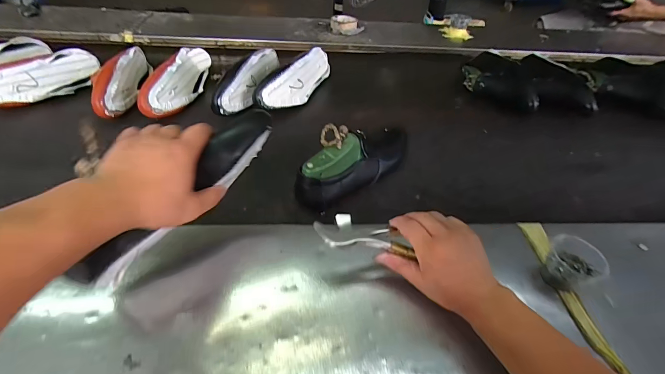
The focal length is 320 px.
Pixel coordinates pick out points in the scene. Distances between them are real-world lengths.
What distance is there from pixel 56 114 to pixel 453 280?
86.2cm

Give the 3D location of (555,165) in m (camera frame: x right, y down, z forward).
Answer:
(0.468, -0.046, 0.677)

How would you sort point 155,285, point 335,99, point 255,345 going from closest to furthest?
point 255,345 → point 155,285 → point 335,99

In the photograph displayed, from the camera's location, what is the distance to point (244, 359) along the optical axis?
1.124 ft

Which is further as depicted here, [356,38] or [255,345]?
[356,38]

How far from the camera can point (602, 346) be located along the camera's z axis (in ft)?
1.22

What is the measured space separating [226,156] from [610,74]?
1.13 metres

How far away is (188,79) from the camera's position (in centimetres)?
76.2

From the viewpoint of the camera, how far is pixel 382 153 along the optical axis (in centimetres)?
62.0

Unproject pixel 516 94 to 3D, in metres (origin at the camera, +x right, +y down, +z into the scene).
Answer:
(0.443, -0.222, 0.775)

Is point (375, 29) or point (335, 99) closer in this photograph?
point (335, 99)

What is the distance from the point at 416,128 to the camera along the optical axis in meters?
0.71

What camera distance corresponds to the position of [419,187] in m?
0.60

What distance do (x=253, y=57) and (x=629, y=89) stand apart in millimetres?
961

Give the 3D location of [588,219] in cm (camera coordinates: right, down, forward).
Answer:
(47.1, 6.0, 59.5)

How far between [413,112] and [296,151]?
310 millimetres

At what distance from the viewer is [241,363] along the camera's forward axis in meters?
0.34

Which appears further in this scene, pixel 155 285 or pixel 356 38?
pixel 356 38

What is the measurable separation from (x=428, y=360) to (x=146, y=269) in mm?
358

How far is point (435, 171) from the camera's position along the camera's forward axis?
62.4 centimetres

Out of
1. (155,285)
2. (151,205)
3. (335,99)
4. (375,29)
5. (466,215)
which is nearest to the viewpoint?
(151,205)

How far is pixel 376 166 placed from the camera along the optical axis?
22.65 inches

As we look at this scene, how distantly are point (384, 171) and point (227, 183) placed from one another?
30.4 centimetres
